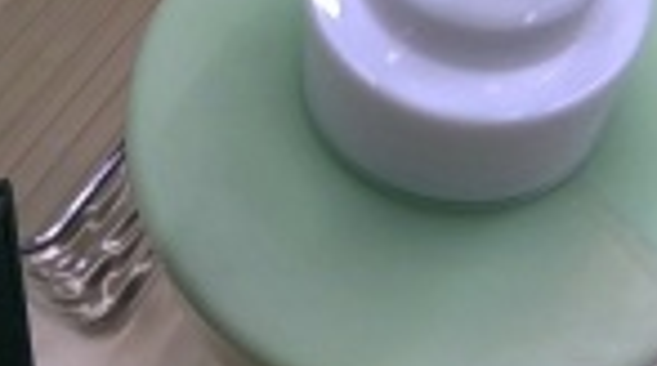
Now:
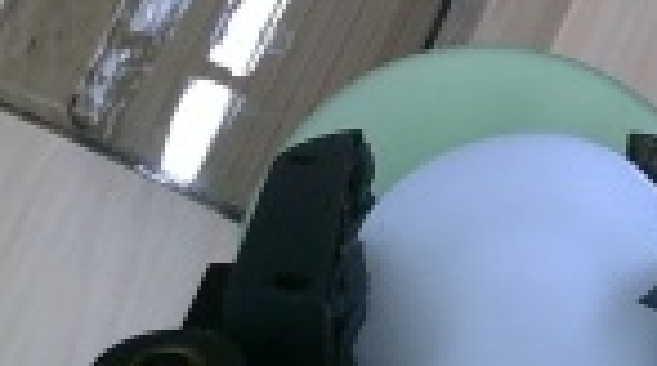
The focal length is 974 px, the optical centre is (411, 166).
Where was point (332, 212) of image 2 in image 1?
on the gripper
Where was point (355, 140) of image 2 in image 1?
on the gripper
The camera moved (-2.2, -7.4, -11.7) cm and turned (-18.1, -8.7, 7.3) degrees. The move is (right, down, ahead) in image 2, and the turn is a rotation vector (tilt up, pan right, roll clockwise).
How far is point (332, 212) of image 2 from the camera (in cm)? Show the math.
Same point in image 1: it moves with the camera, so can't triangulate
Depth ≈ 9.2 cm
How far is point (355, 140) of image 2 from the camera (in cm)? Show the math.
Same point in image 1: it moves with the camera, so can't triangulate
Depth ≈ 11.9 cm
